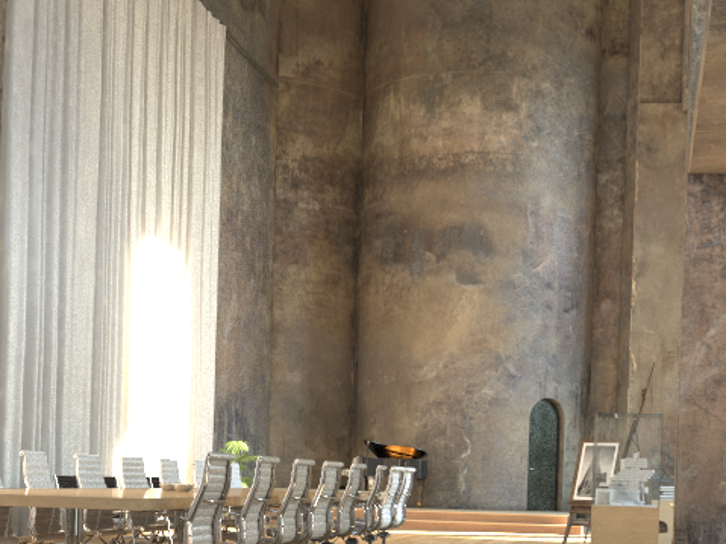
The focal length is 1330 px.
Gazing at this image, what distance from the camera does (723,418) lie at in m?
12.3

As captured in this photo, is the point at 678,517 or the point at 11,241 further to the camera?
the point at 11,241

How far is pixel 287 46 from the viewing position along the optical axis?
28.6 metres

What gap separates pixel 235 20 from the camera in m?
25.7

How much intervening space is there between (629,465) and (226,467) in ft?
59.2

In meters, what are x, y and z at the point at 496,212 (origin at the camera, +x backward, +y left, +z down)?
(-26.88, -2.65, -1.13)

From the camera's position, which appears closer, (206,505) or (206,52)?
(206,505)

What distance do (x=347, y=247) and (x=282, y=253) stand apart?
1.63 meters

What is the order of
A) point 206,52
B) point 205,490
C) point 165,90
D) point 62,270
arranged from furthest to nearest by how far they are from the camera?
1. point 206,52
2. point 165,90
3. point 62,270
4. point 205,490

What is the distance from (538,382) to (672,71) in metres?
8.33

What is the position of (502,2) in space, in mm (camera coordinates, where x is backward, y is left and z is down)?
(-27516, -2774, -5207)

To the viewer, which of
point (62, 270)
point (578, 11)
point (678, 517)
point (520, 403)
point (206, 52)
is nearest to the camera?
point (678, 517)

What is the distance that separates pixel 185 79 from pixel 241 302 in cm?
492

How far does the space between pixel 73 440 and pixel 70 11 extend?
18.1 ft

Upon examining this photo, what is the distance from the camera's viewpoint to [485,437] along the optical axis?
2620cm

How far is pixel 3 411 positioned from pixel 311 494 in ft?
22.2

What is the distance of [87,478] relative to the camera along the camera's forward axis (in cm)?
1037

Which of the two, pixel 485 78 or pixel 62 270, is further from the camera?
pixel 485 78

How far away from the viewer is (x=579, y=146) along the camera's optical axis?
91.3 feet

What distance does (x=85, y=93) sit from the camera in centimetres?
1861

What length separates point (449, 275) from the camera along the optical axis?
2680 cm

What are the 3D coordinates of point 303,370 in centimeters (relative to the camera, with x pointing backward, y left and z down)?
(-2777, 122, 204)

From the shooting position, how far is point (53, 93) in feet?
58.0
